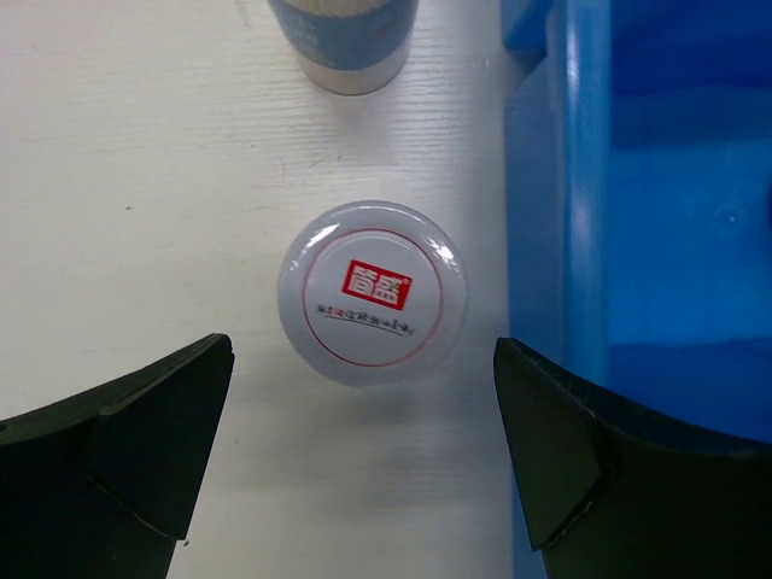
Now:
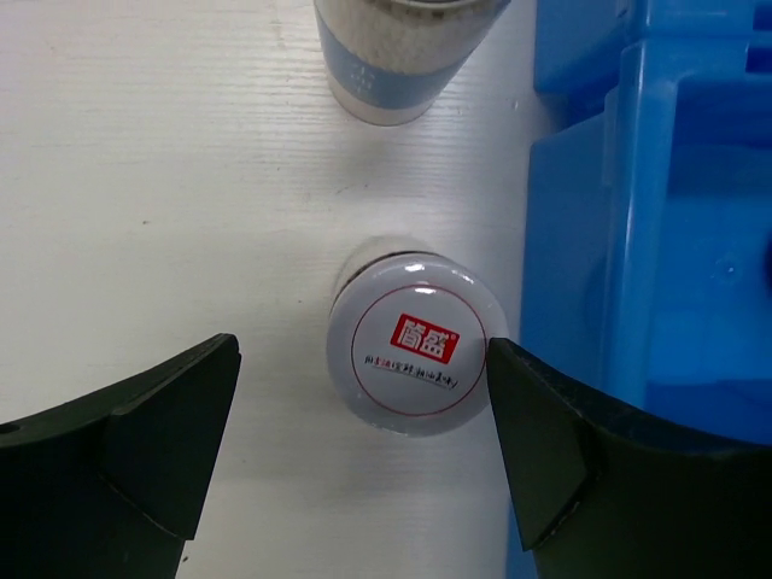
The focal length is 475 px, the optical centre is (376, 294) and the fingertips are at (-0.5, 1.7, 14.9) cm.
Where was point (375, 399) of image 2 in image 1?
[332, 352]
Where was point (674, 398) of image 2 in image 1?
[675, 360]
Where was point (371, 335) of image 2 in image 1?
[321, 284]
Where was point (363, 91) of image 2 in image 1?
[314, 49]
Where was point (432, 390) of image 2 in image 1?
[389, 338]
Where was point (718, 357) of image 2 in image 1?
[723, 315]
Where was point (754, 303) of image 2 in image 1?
[760, 254]
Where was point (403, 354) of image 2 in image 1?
[356, 301]
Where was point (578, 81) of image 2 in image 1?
[537, 27]
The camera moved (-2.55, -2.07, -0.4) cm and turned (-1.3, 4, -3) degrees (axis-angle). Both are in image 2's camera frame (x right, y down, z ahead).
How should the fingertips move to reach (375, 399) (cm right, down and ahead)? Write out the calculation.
Same point in image 1: (332, 352)
Lens distortion: small
With the camera's turn undone = (332, 352) rotated by (1.3, -4, 3) degrees = (296, 338)
Shift in x = 296 - 375 = -79 px
Pixels from centre = 296 - 376 = -80 px
Depth = (focal length * move right - pixels from centre * move ahead) / shift = (475 * (-2.55) - (-80) * (-0.4)) / (-79) = (-1211.25 - 32) / (-79) = -1243.25 / (-79) = 15.7 cm
Right of the camera = (x - centre x) * depth / focal length = (375 - 376) * 15.7 / 475 = 0.0 cm
Down from the camera = (y - centre y) * depth / focal length = (399 - 294) * 15.7 / 475 = 3.5 cm
Offset = (right, down, depth) - fingertips = (0.0, 3.5, 15.7) - (-0.5, 1.7, 14.9) = (0.5, 1.8, 0.8) cm
Between the fingers? maybe
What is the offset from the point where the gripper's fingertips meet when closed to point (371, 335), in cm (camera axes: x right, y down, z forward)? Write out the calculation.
Same point in image 1: (321, 284)
Lens distortion: small
With the camera's turn undone = (321, 284) rotated by (1.3, -4, 3) degrees = (288, 269)
Shift in x = 288 - 371 = -83 px
Pixels from centre = 288 - 376 = -88 px
Depth = (focal length * move right - pixels from centre * move ahead) / shift = (475 * (-2.55) - (-88) * (-0.4)) / (-83) = (-1211.25 - 35.2) / (-83) = -1246.45 / (-83) = 15.0 cm
Right of the camera = (x - centre x) * depth / focal length = (371 - 376) * 15.0 / 475 = -0.2 cm
Down from the camera = (y - centre y) * depth / focal length = (335 - 294) * 15.0 / 475 = 1.3 cm
Offset = (right, down, depth) - fingertips = (-0.2, 1.3, 15.0) - (-0.5, 1.7, 14.9) = (0.3, -0.4, 0.1) cm
Between the fingers? yes
